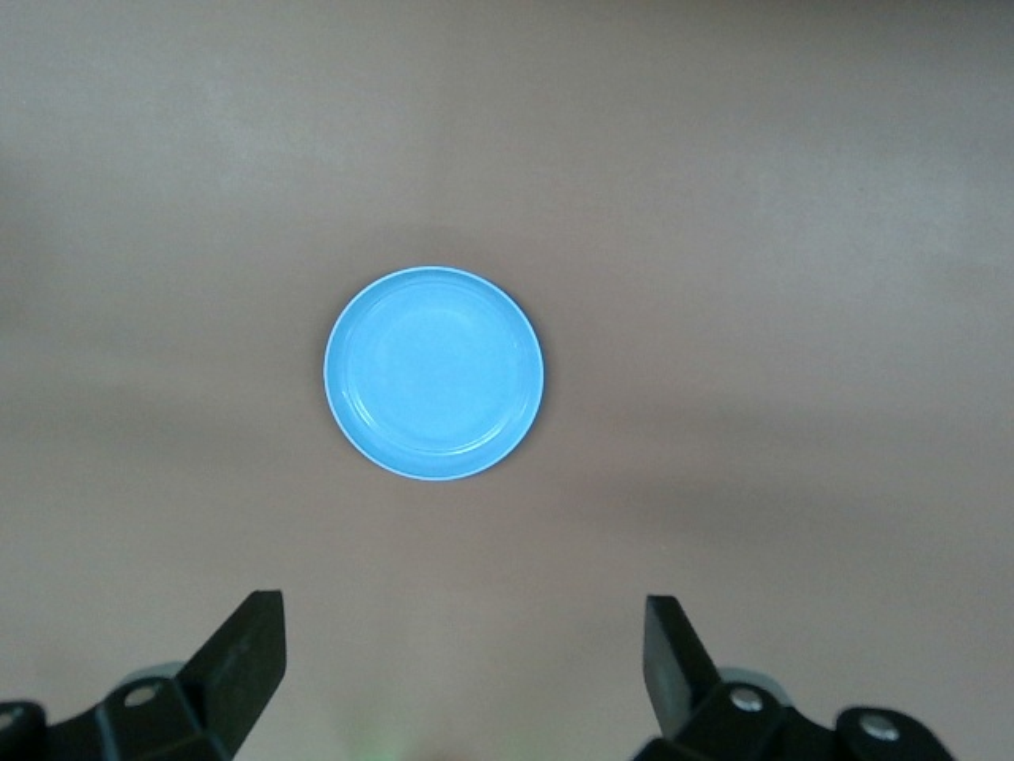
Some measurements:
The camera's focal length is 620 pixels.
**The plate less wide than 100mm? (Y/N)**
N.

**What's the depth to the plate (mm)? A rough figure will do.**
Approximately 569mm.

